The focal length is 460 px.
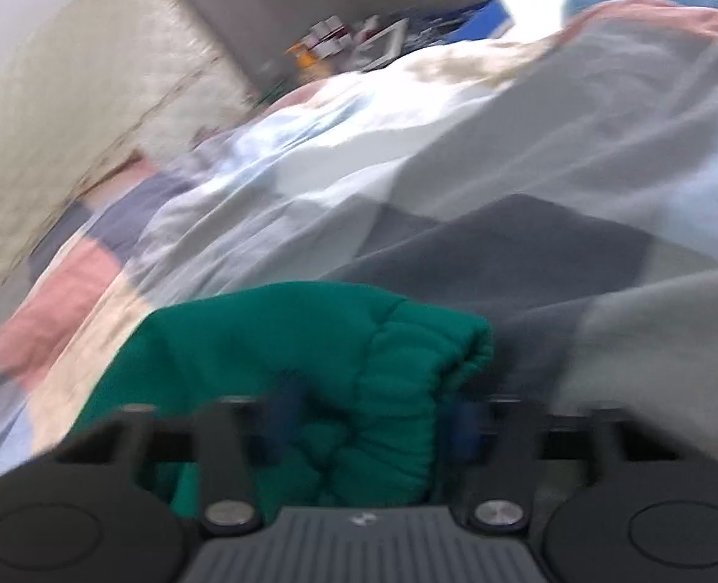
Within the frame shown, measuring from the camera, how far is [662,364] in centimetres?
10.0

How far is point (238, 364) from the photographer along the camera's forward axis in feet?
0.455

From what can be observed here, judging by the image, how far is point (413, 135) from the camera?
29.5cm

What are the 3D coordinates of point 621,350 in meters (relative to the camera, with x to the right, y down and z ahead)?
(0.071, 0.017, 0.109)

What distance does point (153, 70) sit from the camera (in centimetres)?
82.9

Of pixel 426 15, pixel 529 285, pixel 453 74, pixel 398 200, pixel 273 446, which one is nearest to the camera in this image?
pixel 273 446

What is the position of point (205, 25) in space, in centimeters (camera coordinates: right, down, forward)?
(-35.4, -60.2, 88.2)

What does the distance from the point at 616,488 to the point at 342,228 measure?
23.4cm

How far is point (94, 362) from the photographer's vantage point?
0.441 meters

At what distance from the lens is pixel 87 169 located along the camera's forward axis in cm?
80.1

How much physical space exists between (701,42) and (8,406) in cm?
80.1

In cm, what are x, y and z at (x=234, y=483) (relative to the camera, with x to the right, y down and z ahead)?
(-1.9, 3.0, 6.5)

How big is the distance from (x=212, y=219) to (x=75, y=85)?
646 mm

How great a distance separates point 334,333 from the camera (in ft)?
0.413

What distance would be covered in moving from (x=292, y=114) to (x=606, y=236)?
51.2 cm

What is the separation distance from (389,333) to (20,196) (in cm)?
95.9

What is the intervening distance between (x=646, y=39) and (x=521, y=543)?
24.6 centimetres

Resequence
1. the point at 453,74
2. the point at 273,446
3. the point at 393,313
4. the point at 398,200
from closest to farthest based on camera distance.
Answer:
1. the point at 273,446
2. the point at 393,313
3. the point at 398,200
4. the point at 453,74

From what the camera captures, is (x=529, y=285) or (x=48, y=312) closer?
(x=529, y=285)

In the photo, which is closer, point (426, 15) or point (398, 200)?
point (398, 200)

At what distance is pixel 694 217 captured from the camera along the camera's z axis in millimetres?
116

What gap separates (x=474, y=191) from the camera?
205 mm
